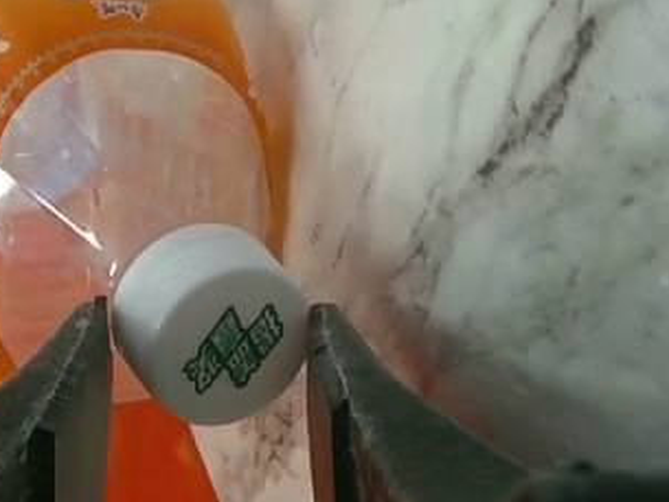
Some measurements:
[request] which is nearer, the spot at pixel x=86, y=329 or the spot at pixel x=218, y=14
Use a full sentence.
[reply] In the depth comparison of the spot at pixel x=86, y=329 and the spot at pixel x=218, y=14, the closer one is the spot at pixel x=86, y=329.
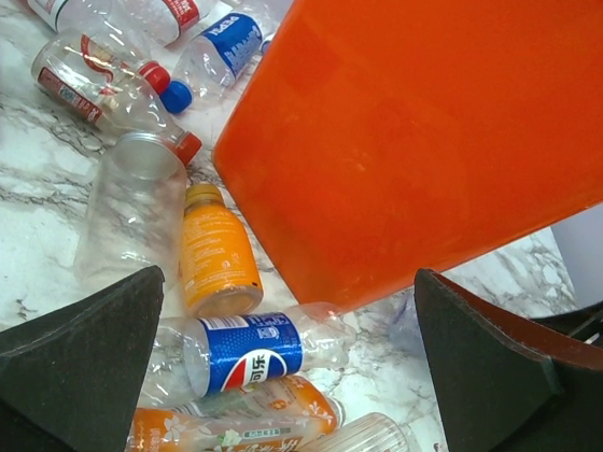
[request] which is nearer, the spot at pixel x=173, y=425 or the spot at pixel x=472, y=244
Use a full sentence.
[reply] In the depth comparison of the spot at pixel x=173, y=425 and the spot at pixel x=472, y=244, the closer one is the spot at pixel x=173, y=425.
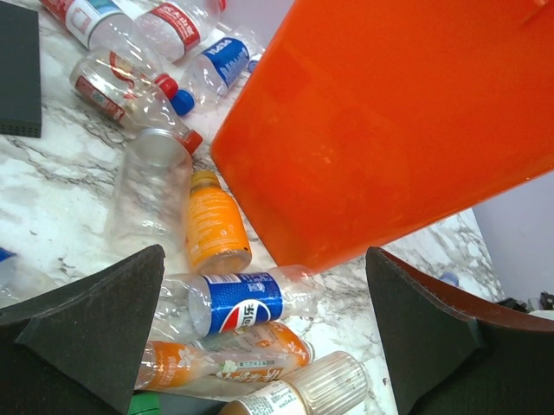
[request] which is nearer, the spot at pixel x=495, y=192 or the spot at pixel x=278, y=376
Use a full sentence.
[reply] In the depth comparison of the spot at pixel x=495, y=192 and the spot at pixel x=278, y=376, the closer one is the spot at pixel x=495, y=192.
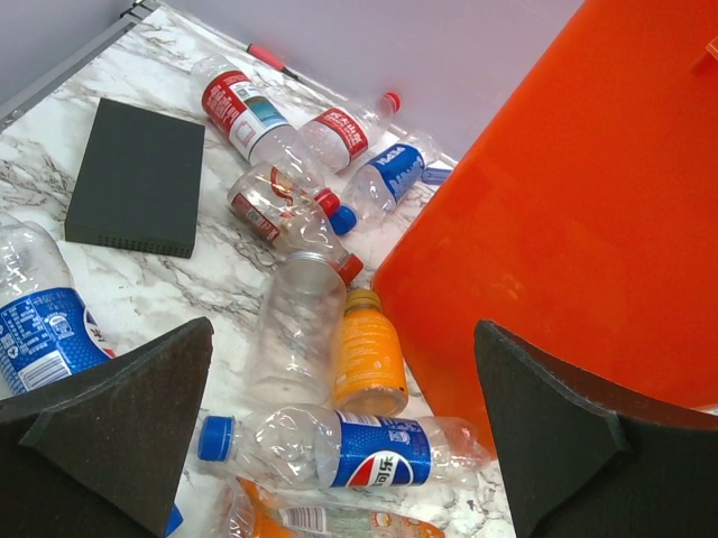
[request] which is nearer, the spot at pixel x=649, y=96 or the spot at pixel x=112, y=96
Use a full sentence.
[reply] In the depth comparison of the spot at pixel x=649, y=96 and the spot at pixel x=112, y=96, the closer one is the spot at pixel x=649, y=96.
